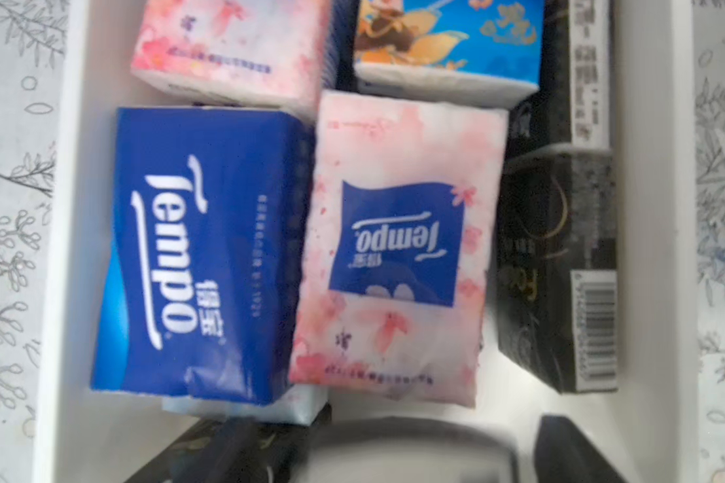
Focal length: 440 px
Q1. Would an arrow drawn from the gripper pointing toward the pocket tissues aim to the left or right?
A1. left

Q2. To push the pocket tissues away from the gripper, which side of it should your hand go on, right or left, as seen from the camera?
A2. right

